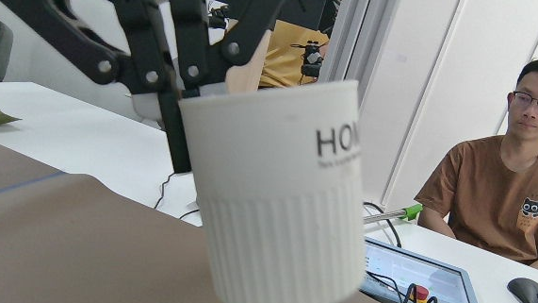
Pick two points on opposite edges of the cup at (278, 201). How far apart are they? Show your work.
Real span ≈ 8.5 cm
Edges: (200, 211), (360, 192)
Span in pixels = sqrt((360 - 200)^2 + (211 - 192)^2) = 161 px
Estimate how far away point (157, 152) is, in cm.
122.6
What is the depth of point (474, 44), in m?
2.19
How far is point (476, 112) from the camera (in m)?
2.27
